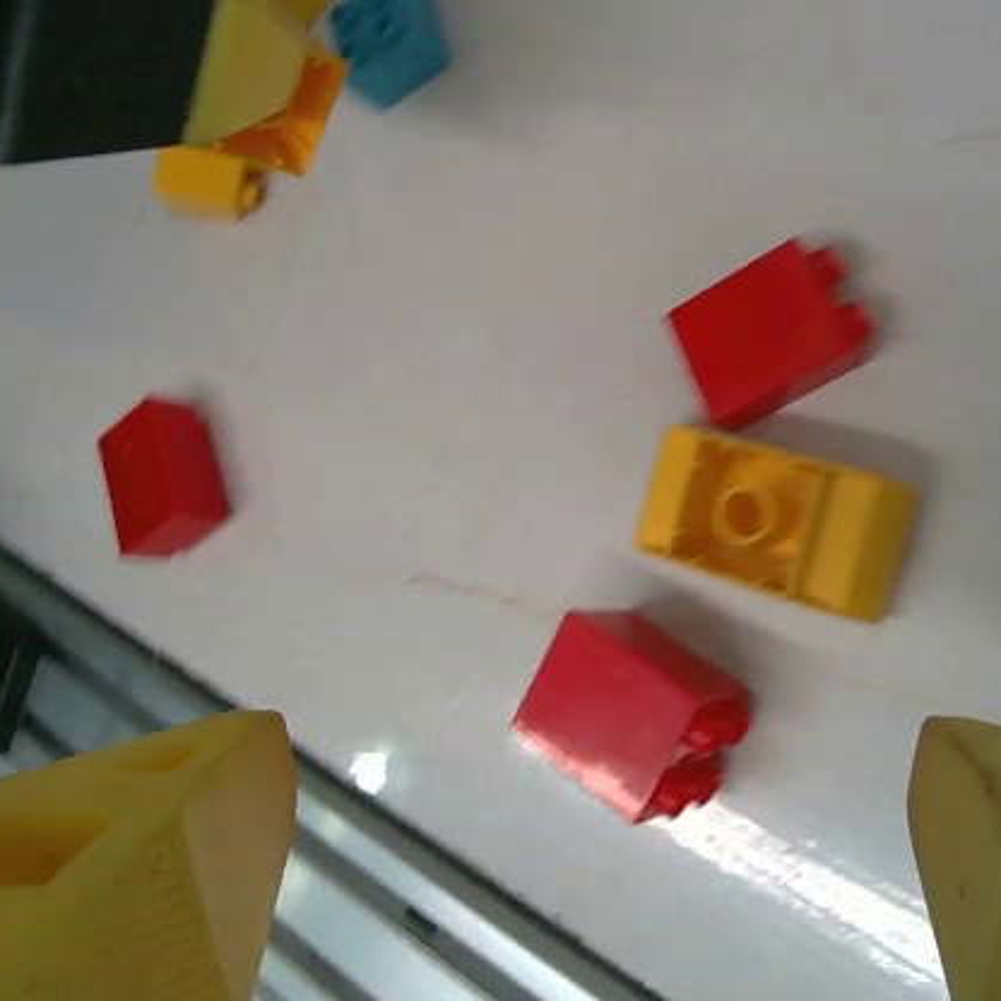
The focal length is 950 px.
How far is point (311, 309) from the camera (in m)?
0.324
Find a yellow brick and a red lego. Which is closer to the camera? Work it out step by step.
Yellow brick: at (205, 184), depth ~ 33.4 cm
Red lego: at (629, 711), depth ~ 20.7 cm
Comparison: 20.7 < 33.4
Answer: red lego
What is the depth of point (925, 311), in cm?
22.0
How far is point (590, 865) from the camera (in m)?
0.239
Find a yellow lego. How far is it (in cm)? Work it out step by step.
Location: (804, 530)
Opposite edges: (649, 485), (904, 557)
Span in the image = sqrt((904 - 649)**2 + (557 - 485)**2) = 265 px
True span ~ 6.0 cm
Depth = focal length * true span / span in the image = 950 * 6.0 / 265 = 21.5 cm
